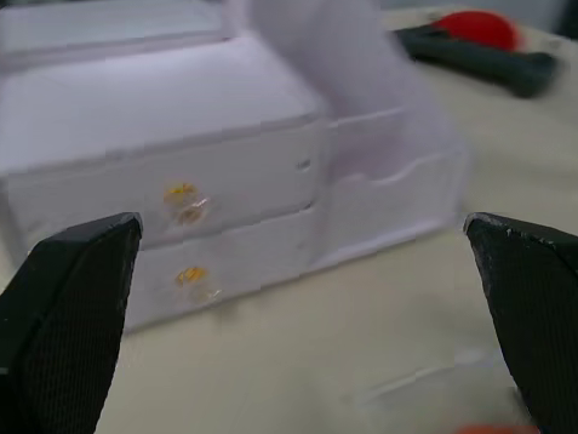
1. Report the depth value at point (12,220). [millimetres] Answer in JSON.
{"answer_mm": 204}
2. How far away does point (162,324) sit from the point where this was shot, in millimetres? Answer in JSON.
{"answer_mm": 283}
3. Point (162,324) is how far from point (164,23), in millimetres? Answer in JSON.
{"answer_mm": 207}
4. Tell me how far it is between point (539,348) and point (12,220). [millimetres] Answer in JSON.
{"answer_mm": 206}
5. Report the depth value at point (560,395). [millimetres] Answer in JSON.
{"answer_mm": 74}
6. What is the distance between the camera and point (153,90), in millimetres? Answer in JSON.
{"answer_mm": 263}
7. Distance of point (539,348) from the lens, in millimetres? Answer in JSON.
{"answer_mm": 79}
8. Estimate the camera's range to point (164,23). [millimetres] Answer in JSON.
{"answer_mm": 329}
